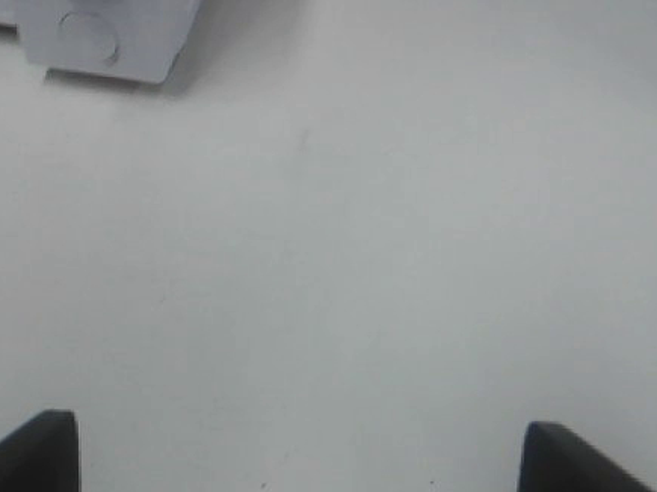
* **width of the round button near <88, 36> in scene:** 3.7 centimeters
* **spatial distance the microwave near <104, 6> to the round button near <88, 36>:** 2.7 centimeters
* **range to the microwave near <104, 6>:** 44.9 centimeters
